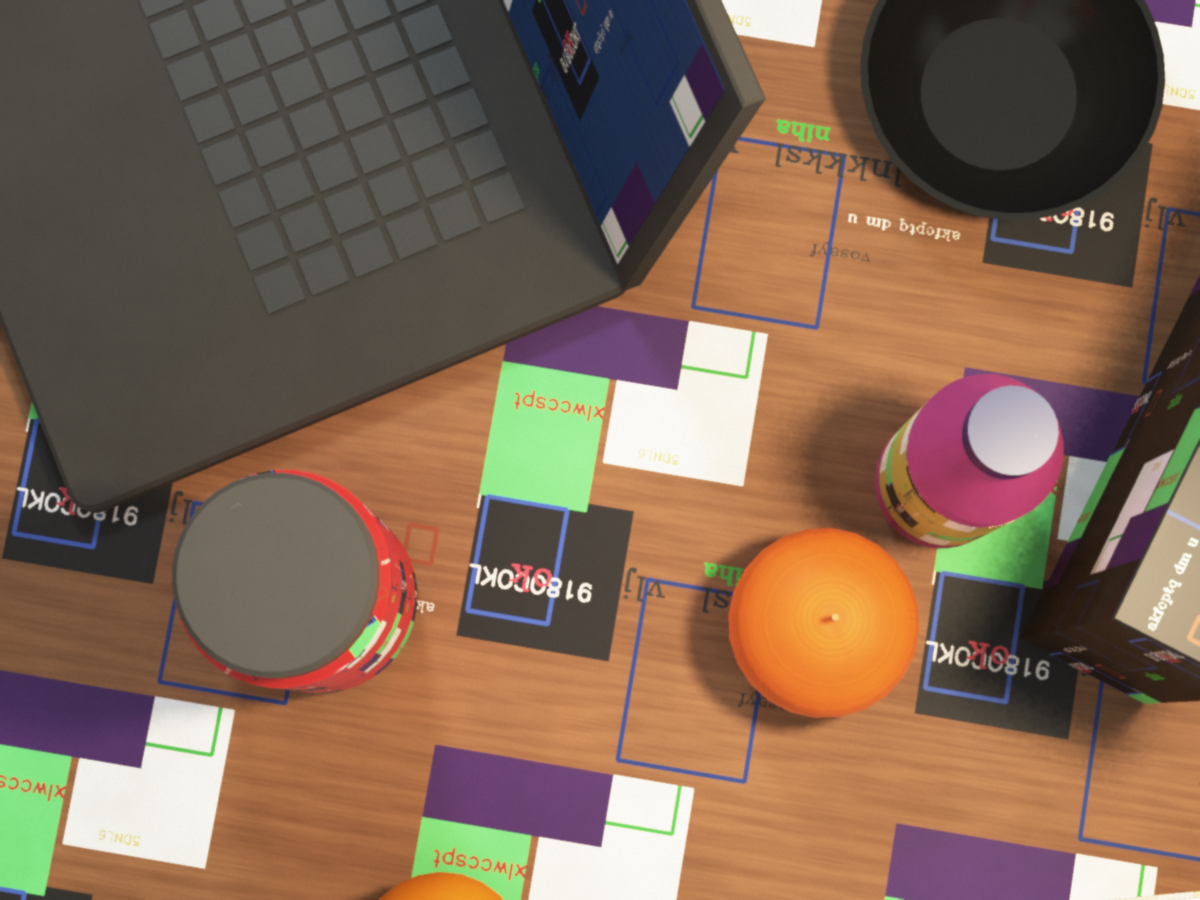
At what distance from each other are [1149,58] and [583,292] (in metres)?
0.24

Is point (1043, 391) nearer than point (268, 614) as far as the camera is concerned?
No

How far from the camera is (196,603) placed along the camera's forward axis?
2.455 ft

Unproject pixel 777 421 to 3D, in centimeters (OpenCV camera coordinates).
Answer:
(7.2, -1.1, 89.5)

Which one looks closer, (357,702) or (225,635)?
(225,635)

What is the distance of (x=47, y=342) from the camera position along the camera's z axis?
887 mm

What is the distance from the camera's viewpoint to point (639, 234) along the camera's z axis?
83.8 cm

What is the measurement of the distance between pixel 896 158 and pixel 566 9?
148mm

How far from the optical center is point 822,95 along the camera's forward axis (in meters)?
0.91

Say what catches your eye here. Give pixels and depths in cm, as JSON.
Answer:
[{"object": "bottle", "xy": [969, 461], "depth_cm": 75.4}]

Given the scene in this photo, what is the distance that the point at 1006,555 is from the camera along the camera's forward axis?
2.913 ft

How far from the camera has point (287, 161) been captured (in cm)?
89.6

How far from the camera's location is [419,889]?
2.711 feet

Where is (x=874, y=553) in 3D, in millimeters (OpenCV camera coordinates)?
(103, 39, 835)

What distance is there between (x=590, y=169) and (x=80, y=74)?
0.21 m

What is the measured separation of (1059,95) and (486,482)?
11.12 inches

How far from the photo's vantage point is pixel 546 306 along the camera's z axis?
888mm
